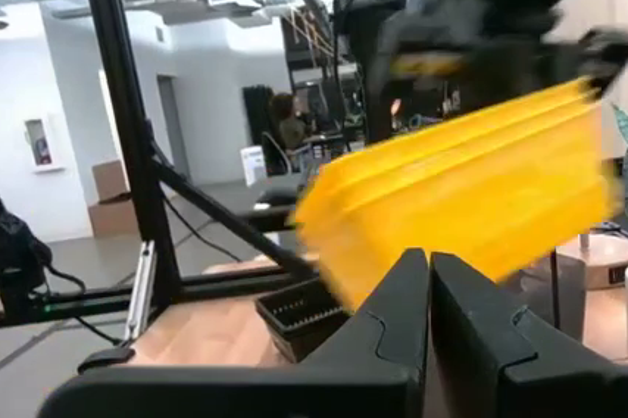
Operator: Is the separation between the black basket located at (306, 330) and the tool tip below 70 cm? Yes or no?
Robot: Yes.
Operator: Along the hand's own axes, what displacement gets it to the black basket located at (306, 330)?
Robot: Left 9.4 cm, down 26.3 cm, forward 31.8 cm.
